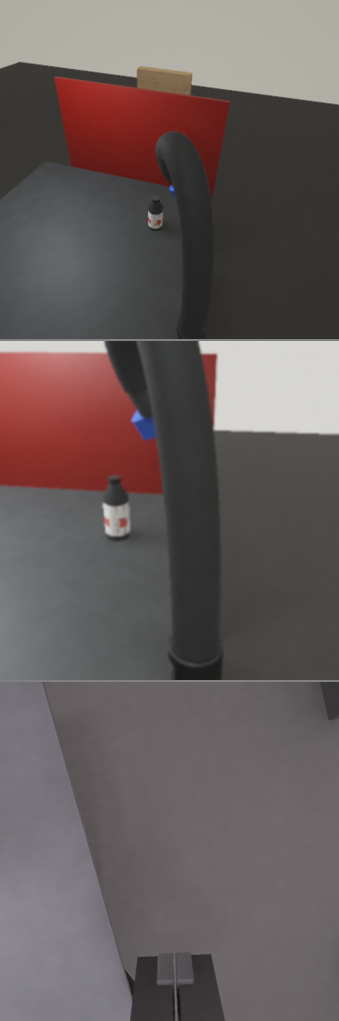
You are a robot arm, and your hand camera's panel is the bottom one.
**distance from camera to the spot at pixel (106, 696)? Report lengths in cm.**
around 120.0 centimetres

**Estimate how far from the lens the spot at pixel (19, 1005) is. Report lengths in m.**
around 0.307 metres

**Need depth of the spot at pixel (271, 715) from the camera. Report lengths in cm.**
around 146.3 centimetres

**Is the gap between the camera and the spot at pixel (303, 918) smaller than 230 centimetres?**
yes

